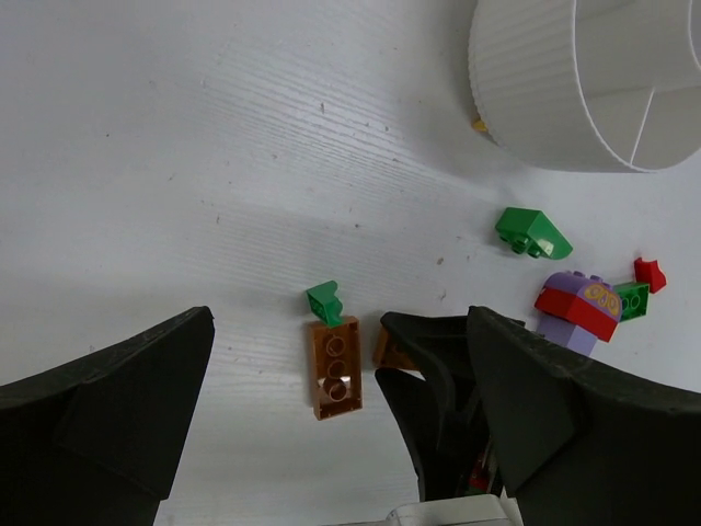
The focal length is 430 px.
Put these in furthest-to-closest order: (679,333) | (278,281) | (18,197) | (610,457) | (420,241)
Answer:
(679,333) > (420,241) > (278,281) > (18,197) > (610,457)

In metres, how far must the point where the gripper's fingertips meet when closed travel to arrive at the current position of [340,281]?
0.126

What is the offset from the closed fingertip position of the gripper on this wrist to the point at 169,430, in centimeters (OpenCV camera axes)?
(-4.5, 2.8, -3.2)

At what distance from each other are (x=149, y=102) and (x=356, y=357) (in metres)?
0.187

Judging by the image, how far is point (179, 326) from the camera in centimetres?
12.5

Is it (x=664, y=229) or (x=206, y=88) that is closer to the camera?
(x=206, y=88)

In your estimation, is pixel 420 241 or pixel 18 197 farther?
pixel 420 241

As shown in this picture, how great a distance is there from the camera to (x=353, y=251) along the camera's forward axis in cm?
27.4

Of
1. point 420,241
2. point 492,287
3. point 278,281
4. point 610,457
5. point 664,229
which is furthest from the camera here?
point 664,229

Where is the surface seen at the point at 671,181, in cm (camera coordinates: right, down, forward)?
(29.8, -8.2, 39.7)

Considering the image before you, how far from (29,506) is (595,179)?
39.8 cm

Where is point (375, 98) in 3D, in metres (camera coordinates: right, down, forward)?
(0.013, -0.104, 0.259)

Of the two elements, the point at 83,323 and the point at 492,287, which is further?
the point at 492,287

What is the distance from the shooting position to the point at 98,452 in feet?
0.280

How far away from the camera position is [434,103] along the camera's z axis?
27.7 cm

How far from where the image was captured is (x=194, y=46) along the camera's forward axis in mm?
214

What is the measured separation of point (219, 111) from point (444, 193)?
6.02 inches

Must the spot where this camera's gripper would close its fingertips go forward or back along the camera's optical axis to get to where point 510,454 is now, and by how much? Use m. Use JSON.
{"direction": "back", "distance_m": 0.040}

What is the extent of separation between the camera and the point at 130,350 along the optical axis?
10.4 centimetres

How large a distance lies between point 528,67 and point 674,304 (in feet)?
1.169

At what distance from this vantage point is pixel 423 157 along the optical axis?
0.924 feet

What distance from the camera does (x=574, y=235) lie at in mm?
357

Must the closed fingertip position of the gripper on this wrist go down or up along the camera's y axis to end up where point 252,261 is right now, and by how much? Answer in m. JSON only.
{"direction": "up", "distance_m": 0.021}

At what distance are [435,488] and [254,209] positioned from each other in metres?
0.175

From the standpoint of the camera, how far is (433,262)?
0.302m

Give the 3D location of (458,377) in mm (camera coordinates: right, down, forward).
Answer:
(49, 51, 201)

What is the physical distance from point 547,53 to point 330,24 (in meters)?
0.117
